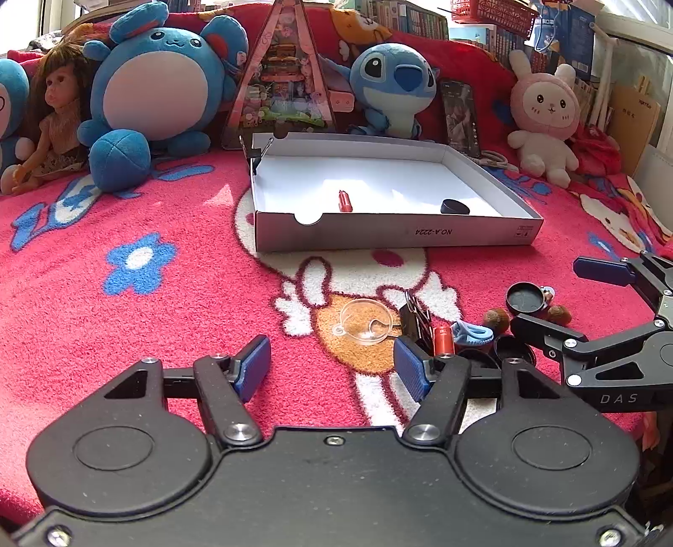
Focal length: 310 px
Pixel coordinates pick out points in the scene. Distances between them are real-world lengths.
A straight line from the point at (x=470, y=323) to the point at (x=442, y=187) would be 24.0 cm long.
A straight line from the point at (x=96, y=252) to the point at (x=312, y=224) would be 18.7 cm long.
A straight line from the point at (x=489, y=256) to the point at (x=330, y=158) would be 25.1 cm long.
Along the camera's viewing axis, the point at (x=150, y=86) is 30.0 cm out.
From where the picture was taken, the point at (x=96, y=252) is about 20.9 cm away.
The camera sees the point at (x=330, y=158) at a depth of 41.7 cm.
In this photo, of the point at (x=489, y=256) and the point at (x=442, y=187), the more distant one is the point at (x=442, y=187).
